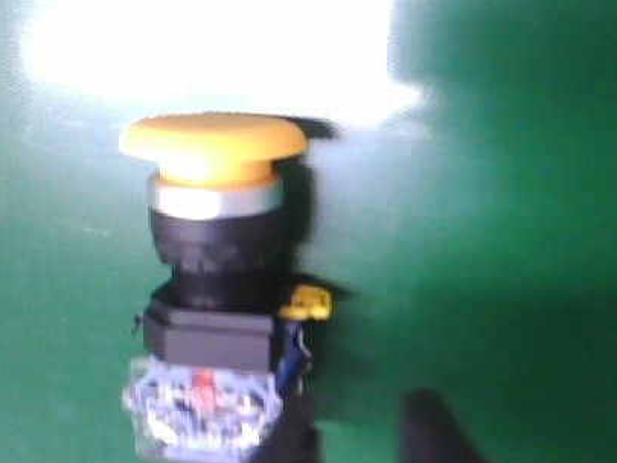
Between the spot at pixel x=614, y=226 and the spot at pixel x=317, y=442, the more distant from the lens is the spot at pixel x=614, y=226.
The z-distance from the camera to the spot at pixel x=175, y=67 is 18.2 cm.
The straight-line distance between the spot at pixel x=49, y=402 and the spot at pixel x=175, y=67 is 9.7 cm.
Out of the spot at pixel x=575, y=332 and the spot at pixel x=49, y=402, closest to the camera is the spot at pixel x=575, y=332.
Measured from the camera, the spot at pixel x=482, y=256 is 17.7 cm away.
